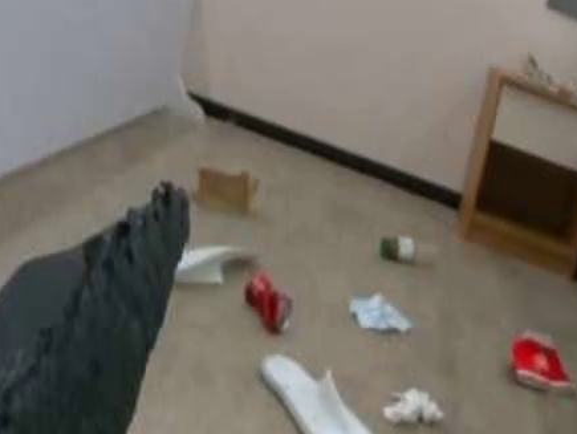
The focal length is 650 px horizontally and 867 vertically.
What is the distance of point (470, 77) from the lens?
2361mm

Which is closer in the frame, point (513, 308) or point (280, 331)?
point (280, 331)

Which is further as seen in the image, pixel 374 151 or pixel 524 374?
pixel 374 151

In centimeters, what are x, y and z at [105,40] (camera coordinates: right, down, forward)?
(-49.3, -36.7, 189.9)

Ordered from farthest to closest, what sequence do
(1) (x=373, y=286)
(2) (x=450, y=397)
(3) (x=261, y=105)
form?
1. (3) (x=261, y=105)
2. (1) (x=373, y=286)
3. (2) (x=450, y=397)

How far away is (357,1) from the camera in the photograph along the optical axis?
2390 mm

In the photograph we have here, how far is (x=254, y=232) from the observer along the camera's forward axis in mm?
1720

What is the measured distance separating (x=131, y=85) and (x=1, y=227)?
0.81 m

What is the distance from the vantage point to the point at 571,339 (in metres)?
1.65

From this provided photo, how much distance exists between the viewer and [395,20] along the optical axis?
7.793 ft

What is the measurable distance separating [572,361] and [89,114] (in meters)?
1.39

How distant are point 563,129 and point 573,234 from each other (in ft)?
0.96

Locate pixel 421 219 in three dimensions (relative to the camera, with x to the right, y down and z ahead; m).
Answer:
(0.461, 0.007, 2.192)

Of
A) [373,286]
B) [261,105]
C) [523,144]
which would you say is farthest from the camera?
[261,105]

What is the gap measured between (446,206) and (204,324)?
4.662 feet

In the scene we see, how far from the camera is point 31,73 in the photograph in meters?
1.58

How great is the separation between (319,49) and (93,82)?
88.1 centimetres

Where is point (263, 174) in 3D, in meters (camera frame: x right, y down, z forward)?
(-0.072, -0.104, 2.153)

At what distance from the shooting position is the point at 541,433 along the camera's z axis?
122.4cm

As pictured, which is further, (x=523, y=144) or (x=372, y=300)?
(x=523, y=144)

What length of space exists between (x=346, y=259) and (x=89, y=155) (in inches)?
28.78

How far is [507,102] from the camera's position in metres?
2.05

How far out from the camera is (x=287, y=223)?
6.024 feet
